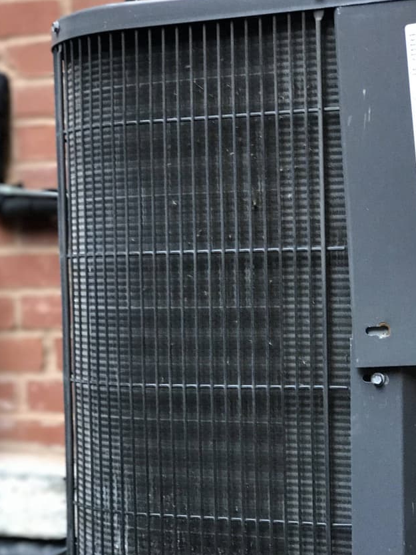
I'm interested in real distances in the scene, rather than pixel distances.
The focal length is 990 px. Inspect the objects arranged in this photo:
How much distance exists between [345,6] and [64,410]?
1.96 feet

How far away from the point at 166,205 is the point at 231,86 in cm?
15

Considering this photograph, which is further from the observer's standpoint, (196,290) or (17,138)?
(17,138)

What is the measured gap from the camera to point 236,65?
1088 mm

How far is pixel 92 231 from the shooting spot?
1172 mm

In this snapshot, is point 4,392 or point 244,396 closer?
point 244,396

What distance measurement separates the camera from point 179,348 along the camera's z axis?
1119mm

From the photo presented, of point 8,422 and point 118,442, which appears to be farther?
point 8,422

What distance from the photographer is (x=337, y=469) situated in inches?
41.9

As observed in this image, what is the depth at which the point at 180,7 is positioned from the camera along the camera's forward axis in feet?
3.57

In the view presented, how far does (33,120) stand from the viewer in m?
2.06

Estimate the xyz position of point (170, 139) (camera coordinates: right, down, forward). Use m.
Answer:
(-0.04, -0.15, 1.11)

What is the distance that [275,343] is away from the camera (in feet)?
3.54

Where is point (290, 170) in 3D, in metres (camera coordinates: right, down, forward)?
(0.09, -0.11, 1.06)

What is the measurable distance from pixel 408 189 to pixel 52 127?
117 cm

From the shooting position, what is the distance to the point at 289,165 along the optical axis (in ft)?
3.49

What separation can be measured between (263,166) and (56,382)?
1082 mm

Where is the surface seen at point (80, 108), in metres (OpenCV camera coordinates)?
(-0.15, -0.20, 1.17)

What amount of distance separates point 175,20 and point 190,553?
23.5 inches

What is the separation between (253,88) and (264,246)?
172 millimetres

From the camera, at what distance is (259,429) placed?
1090 mm
